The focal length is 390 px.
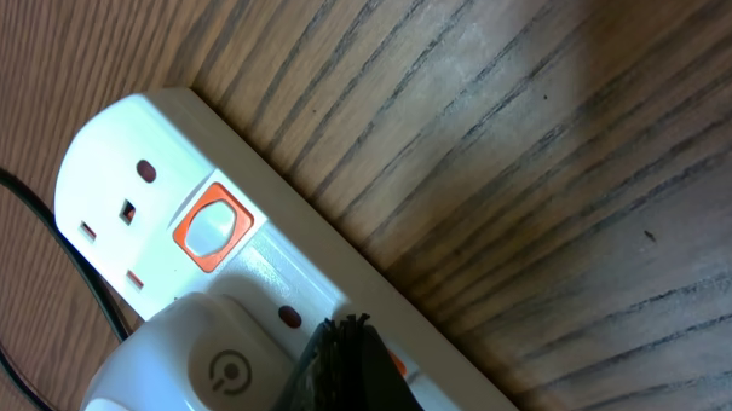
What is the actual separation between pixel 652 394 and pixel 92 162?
0.513 feet

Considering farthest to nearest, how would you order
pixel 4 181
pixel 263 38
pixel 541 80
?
pixel 4 181 → pixel 263 38 → pixel 541 80

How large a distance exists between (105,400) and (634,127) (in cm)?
12.2

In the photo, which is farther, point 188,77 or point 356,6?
point 188,77

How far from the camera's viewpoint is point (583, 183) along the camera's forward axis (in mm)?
85

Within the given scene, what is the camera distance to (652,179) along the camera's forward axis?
0.263ft

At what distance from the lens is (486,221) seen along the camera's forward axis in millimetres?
97

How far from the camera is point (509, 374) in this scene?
0.11 m

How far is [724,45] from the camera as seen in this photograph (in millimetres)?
69

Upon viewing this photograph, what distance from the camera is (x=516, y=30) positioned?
3.13 inches

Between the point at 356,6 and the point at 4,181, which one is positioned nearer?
the point at 356,6

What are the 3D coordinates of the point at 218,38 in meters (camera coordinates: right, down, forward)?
(-0.041, -0.047, 0.107)

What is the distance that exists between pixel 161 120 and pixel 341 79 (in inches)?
1.92

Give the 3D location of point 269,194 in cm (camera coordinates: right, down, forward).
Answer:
(-2.6, -0.3, 10.6)

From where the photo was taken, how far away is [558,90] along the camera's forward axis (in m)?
0.08

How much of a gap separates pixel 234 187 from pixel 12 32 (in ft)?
0.39

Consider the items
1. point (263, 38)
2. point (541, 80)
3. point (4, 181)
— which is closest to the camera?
point (541, 80)

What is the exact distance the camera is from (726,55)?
6.9 centimetres

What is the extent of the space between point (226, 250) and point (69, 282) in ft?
0.47

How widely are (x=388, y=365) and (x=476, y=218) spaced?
4.3cm

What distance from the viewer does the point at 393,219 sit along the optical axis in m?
0.11

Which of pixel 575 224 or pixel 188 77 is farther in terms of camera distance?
pixel 188 77

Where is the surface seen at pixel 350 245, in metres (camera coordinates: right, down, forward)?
(-0.005, 0.012, 0.113)
